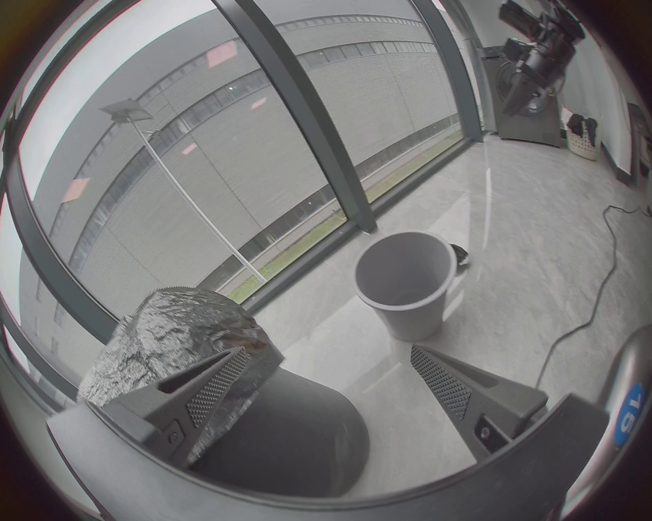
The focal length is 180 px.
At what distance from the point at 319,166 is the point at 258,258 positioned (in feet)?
1.768

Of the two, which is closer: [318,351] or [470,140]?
[318,351]

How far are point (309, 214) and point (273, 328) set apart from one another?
56.9 centimetres

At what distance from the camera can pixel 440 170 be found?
40.57 inches

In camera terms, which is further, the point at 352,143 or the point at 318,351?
the point at 352,143

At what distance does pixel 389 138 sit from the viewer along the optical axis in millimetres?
850

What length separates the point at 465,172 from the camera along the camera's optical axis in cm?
88.5

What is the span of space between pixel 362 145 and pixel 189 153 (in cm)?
80.5

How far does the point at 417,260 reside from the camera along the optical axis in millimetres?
446

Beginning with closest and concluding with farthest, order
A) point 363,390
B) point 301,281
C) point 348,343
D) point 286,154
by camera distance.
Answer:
point 363,390
point 348,343
point 286,154
point 301,281

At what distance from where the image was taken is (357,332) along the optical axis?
0.553m

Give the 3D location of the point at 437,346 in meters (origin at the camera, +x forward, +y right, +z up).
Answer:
(0.406, 0.305, -0.232)

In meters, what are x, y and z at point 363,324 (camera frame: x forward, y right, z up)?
(0.563, 0.124, -0.211)

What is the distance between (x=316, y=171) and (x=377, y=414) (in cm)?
94.9

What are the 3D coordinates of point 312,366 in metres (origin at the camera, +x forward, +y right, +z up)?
(0.526, -0.043, -0.345)

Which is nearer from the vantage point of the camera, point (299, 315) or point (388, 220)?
point (299, 315)

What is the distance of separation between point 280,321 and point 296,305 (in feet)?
0.333

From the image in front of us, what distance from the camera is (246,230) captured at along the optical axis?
30.15 inches

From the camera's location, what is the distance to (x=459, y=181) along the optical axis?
851 millimetres

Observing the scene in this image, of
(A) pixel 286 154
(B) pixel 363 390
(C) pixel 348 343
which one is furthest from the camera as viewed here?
(A) pixel 286 154

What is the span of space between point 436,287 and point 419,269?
0.226 feet

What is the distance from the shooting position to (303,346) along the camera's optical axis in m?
0.597

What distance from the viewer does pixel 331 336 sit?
58.2cm
